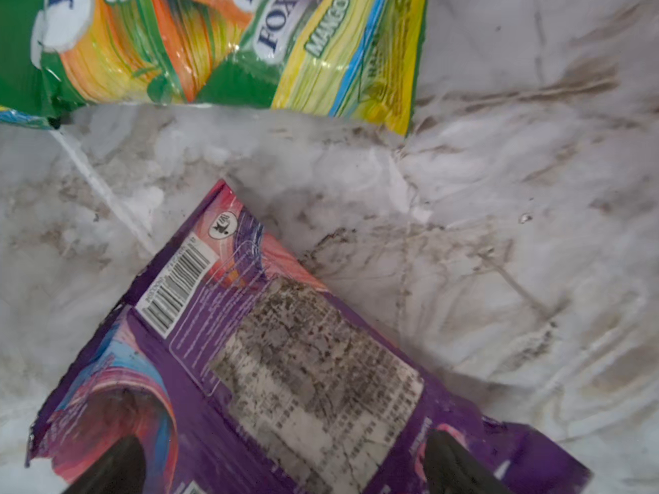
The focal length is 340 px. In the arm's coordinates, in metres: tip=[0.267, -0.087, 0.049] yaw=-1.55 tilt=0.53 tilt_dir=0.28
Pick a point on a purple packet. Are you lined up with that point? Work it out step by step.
Purple packet: at (316, 417)
Going straight down, the gripper lands at: (287, 441)
Error right in the image ≈ 0.009 m
Error up in the image ≈ 0.006 m
Image right, in the arm's axes = (cos(yaw), sin(yaw)) = (cos(-1.55), sin(-1.55)) = (0.021, -1.000)
Image up, in the arm's axes = (-sin(yaw), cos(yaw)) = (1.000, 0.021)
Move = error right × image right + error up × image up = 0.009 × (0.021, -1.000) + 0.006 × (1.000, 0.021) = (0.006, -0.009) m
Target = tip + move = (0.267, -0.087) + (0.006, -0.009) = (0.273, -0.096) m
Length of the move = √(0.006² + (-0.009)²) = 0.011 m
Lined up (within 0.02 m)? 0.011 < 0.02, so yes
